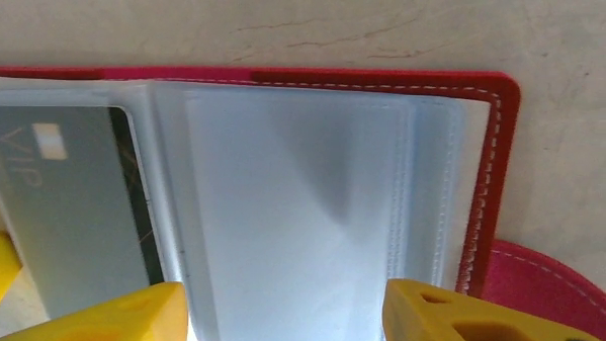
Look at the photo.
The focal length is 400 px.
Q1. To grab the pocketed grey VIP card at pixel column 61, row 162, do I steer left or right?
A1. left

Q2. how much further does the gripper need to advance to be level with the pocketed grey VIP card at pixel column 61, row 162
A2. around 1.3 in

